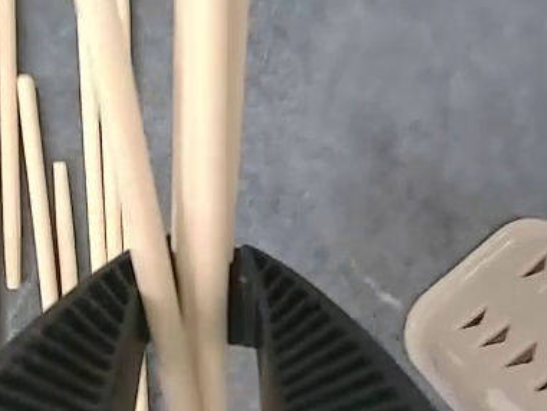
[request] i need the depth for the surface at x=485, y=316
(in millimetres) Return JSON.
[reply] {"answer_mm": 213}
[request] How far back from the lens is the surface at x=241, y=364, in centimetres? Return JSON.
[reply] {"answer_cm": 24.0}
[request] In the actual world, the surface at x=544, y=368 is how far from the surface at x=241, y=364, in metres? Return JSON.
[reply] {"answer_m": 0.106}
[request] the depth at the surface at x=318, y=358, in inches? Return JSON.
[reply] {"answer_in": 4.0}
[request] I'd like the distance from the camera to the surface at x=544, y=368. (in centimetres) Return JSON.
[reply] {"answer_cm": 17.4}
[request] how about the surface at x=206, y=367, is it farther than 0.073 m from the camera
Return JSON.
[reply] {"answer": true}
